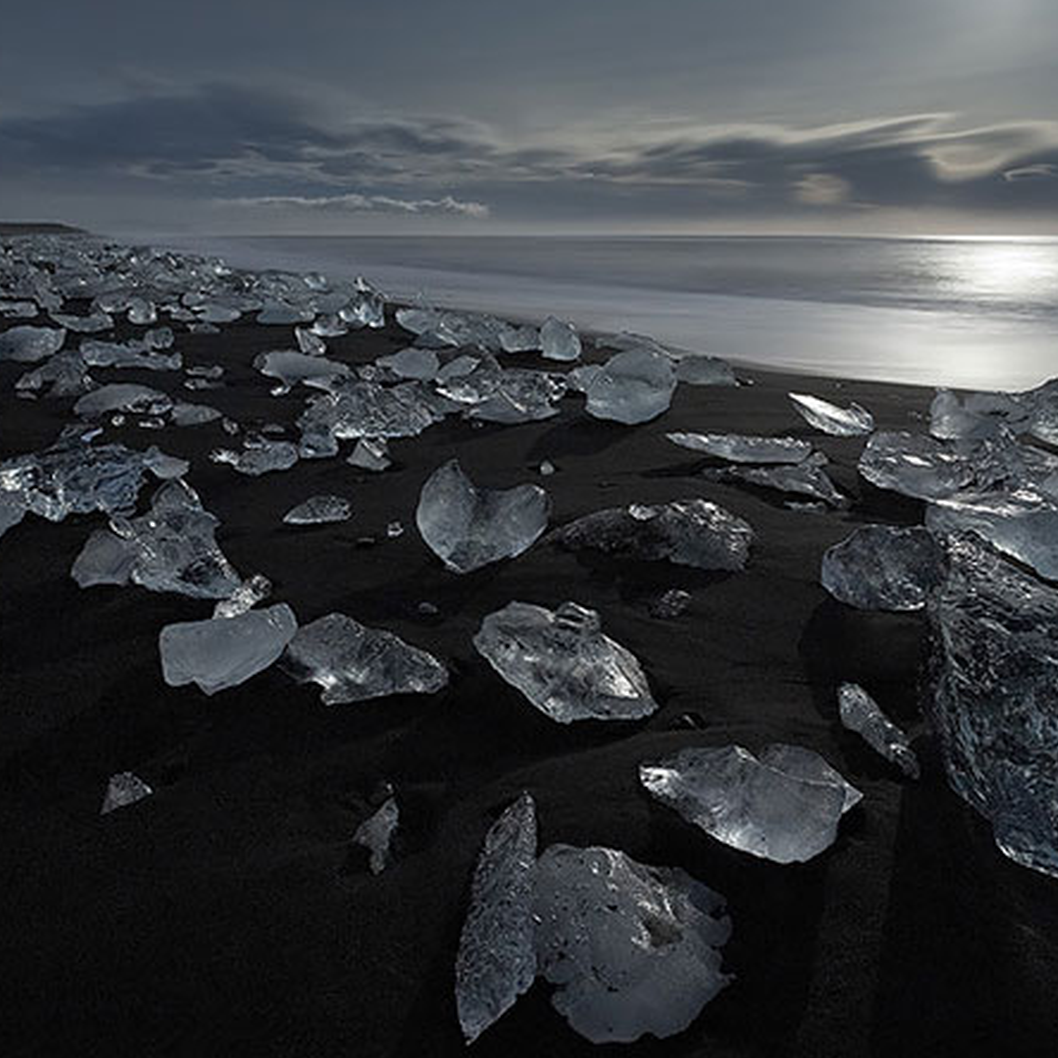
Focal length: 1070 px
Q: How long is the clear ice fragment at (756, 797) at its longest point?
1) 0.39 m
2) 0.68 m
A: 1
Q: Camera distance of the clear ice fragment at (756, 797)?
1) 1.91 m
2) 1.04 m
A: 1
